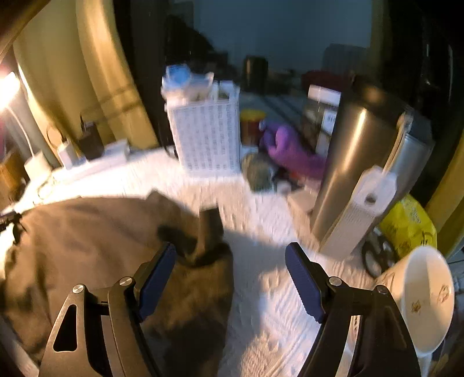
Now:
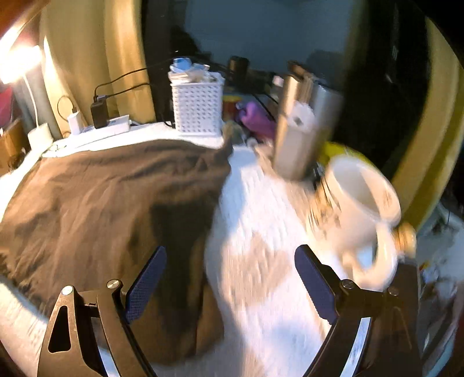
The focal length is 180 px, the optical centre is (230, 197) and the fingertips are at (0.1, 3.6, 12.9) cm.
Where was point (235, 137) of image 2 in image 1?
[260, 180]
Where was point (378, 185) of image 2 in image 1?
[439, 280]
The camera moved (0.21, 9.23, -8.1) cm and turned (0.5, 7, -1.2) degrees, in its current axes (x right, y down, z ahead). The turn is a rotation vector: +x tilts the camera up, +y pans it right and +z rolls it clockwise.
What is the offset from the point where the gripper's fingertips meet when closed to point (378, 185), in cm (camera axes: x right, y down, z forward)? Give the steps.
Same point in image 1: (439, 280)
Lens distortion: too large to triangulate
Depth by eye: about 16.2 cm
Right of the camera: about 17.8 cm
Down from the camera: about -1.5 cm
Offset = (right, down, depth) - fingertips = (17.8, -1.5, 16.2) - (0.1, 3.6, 12.9) = (17.7, -5.1, 3.3) cm
Would the fingertips close on that exact spot? no
